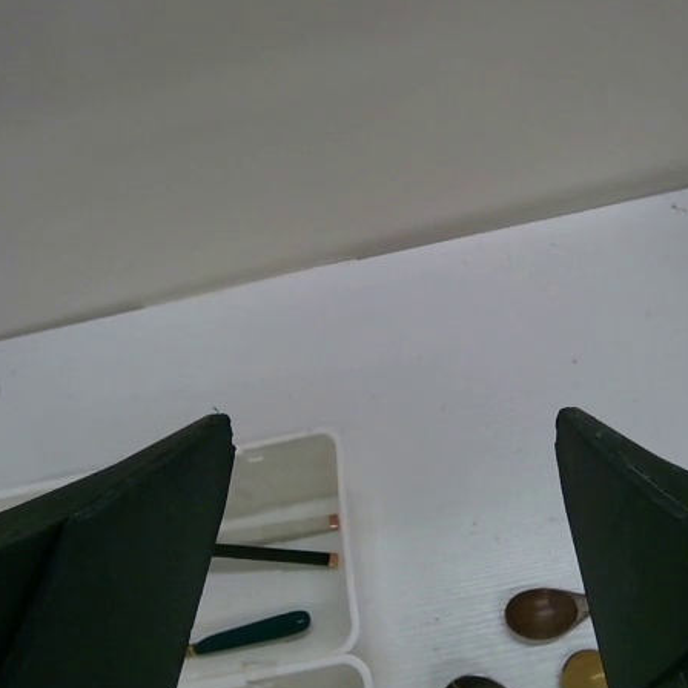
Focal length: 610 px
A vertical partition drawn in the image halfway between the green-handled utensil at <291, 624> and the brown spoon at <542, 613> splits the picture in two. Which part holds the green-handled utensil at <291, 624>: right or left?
left
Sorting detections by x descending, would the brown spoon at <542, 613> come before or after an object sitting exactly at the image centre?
before
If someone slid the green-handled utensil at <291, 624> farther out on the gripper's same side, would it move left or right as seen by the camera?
left
